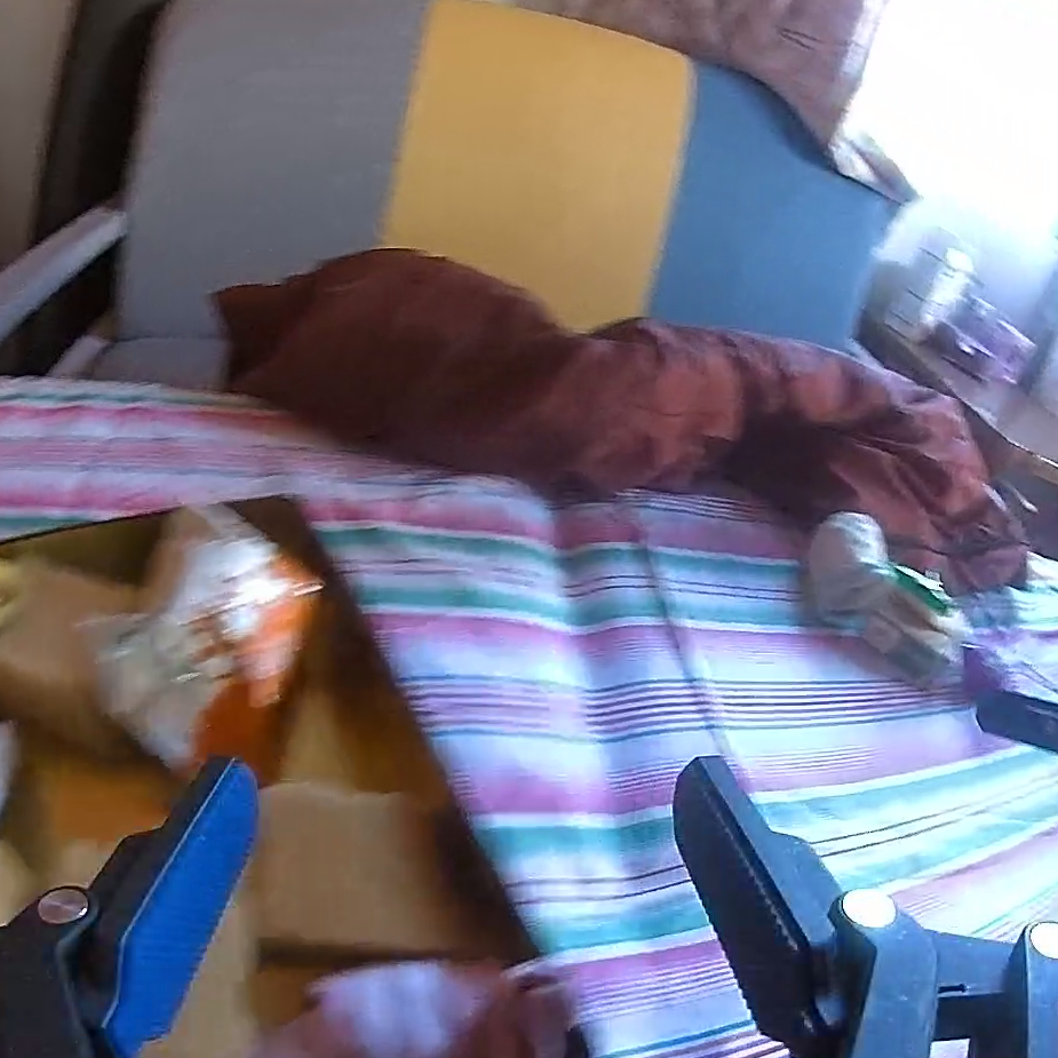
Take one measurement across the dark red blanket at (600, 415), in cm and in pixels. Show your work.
True span ≈ 11.7 cm
Opposite edges: (581, 498), (623, 321)
Span in the image = sqrt((623 - 581)^2 + (498 - 321)^2) = 182 px
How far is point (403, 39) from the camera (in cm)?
72.8
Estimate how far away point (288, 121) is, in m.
0.766
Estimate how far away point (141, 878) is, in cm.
7.9
